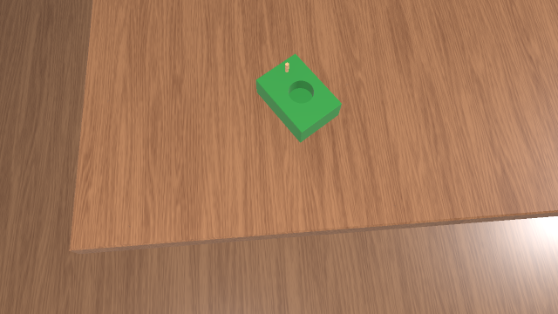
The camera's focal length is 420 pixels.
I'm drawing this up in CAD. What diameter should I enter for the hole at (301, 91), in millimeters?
30
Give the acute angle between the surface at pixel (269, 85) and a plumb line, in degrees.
89
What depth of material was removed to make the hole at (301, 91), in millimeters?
17
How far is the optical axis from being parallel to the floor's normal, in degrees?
21
